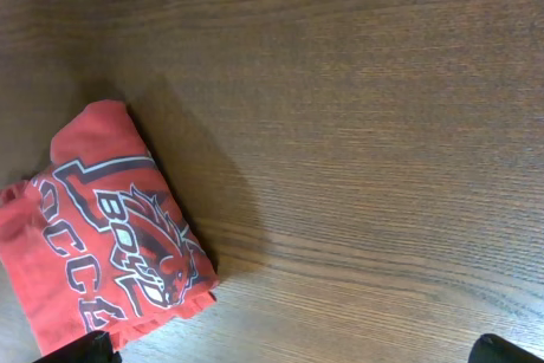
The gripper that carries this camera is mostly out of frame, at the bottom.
<question>Estimate how much forward motion is left before the fingertips draw level with the T-shirt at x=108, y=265.</question>
<answer>172mm</answer>
<question>For alignment with the T-shirt, what lateral step should the arm take?</question>
<answer>left 140mm</answer>
